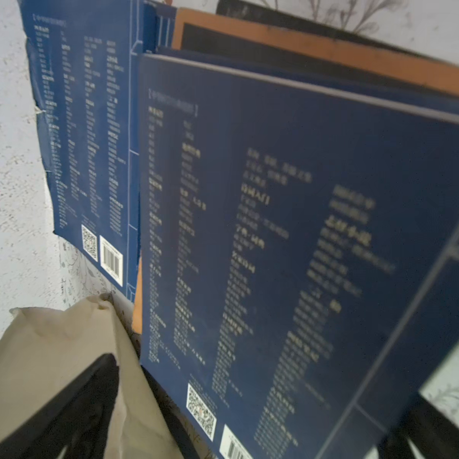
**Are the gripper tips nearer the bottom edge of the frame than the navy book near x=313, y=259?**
yes

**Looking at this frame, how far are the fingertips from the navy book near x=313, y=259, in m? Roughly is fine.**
0.05

